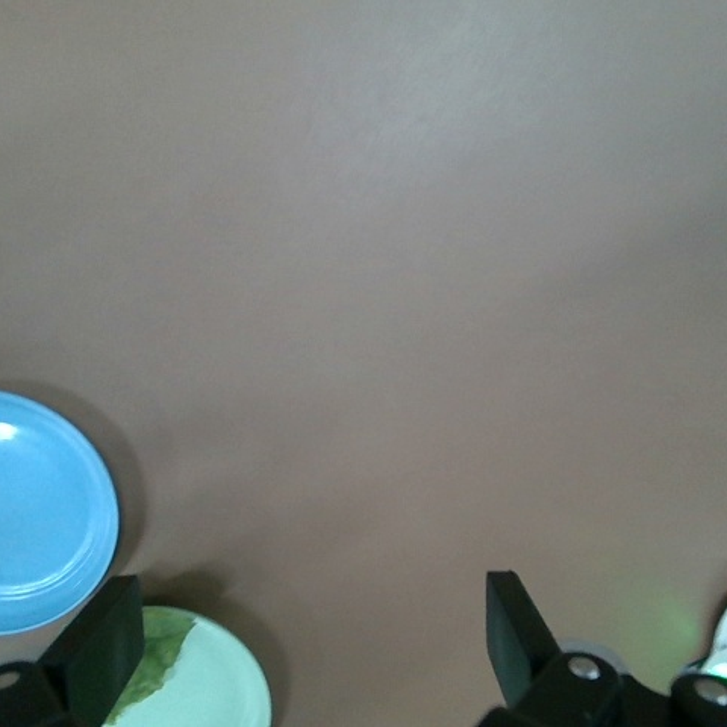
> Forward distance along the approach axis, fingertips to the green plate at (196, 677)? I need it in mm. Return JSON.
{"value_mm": 301}
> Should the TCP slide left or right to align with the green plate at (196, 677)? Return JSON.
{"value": "left"}
